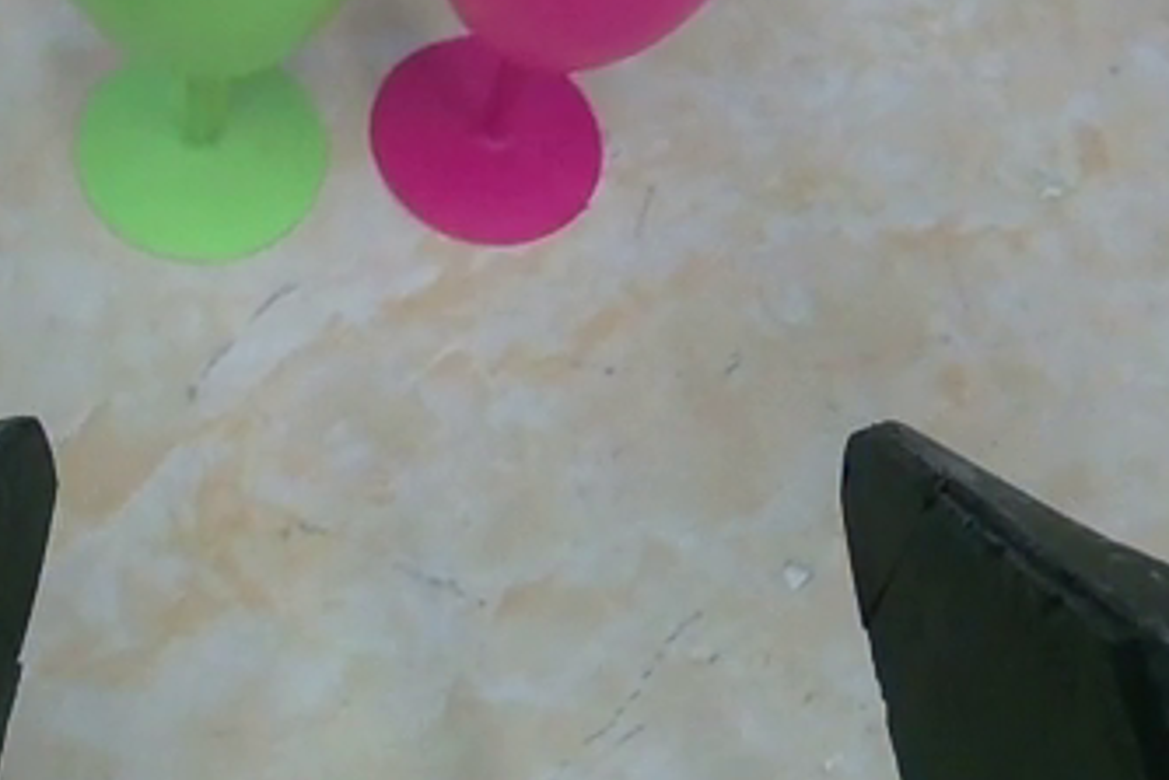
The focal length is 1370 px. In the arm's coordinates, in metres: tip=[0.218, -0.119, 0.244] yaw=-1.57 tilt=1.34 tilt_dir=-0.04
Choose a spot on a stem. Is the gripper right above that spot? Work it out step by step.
Stem: at (208, 131)
Going straight down, the gripper lands at: (312, 751)
Gap right in the picture: about -0.040 m
Gap up in the picture: about 0.171 m
Picture right, in the arm's axes = (cos(yaw), sin(yaw)) = (cos(-1.57), sin(-1.57)) = (0.001, -1.000)
Picture up, in the arm's axes = (-sin(yaw), cos(yaw)) = (1.000, 0.001)
Move = gap right * picture right + gap up * picture up = -0.040 * (0.001, -1.000) + 0.171 * (1.000, 0.001) = (0.171, 0.040) m
New position = tip + move = (0.218, -0.119) + (0.171, 0.040) = (0.389, -0.079) m
Length of the move = sqrt(0.171^2 + 0.040^2) = 0.176 m
Lined up (within 0.02 m)? 0.176 >= 0.02, so no
